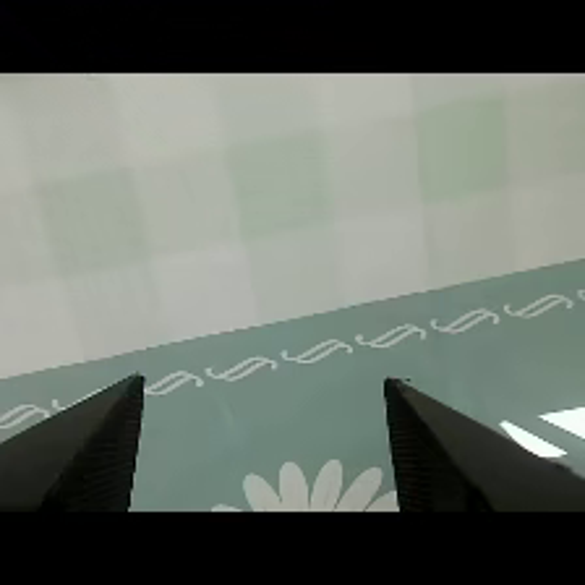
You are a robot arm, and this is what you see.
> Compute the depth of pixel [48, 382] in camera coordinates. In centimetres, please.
27.5
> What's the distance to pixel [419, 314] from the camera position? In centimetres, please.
28.2
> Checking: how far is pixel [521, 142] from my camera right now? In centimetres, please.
26.3
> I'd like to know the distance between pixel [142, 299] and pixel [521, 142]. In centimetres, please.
17.3
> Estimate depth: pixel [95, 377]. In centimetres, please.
27.6
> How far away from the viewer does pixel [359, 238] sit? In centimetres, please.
26.9
